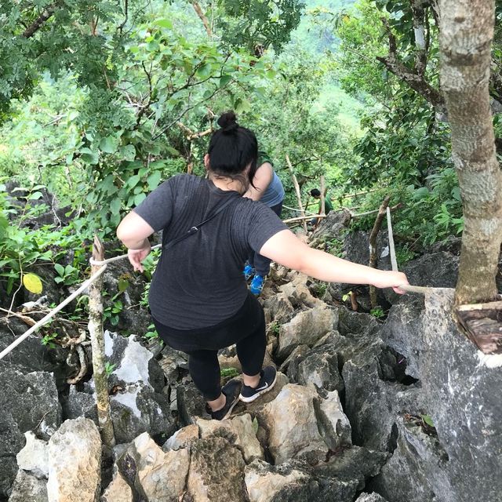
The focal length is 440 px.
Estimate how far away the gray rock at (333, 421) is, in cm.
264.3
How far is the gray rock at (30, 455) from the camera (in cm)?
248.8
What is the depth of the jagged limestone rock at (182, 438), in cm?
252.7
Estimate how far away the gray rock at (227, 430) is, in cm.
254.9
